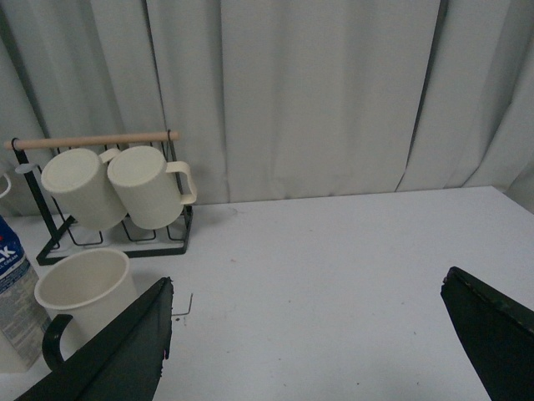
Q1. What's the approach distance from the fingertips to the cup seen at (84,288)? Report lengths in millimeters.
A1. About 218 mm

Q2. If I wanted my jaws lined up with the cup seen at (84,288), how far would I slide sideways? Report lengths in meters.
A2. Left: 0.230 m

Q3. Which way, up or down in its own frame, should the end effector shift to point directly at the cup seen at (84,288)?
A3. Down

